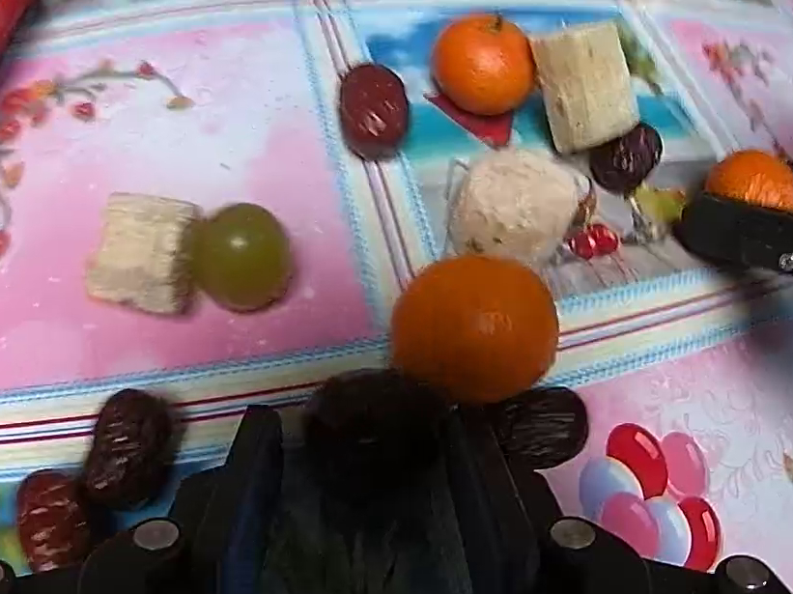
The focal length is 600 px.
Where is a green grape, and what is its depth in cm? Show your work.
Pixel: (243, 254)
Endpoints: (228, 205), (255, 312)
Apparent size = √((255 − 228)² + (312 − 205)²) = 110 px
True size ≈ 2.6 cm
Depth = focal length × true size / apparent size = 600 × 2.6 / 110 = 14.2 cm
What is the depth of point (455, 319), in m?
0.12
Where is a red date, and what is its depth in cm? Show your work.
Pixel: (374, 109)
Endpoints: (337, 112), (410, 112)
Apparent size = 410 − 337 = 73 px
True size ≈ 2.1 cm
Depth = focal length × true size / apparent size = 600 × 2.1 / 73 = 17.3 cm
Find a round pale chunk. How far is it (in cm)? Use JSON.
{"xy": [514, 213], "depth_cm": 14.3}
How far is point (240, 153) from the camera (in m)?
0.17
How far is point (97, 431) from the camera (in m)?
0.11
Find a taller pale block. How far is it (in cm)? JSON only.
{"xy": [586, 88], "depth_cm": 15.9}
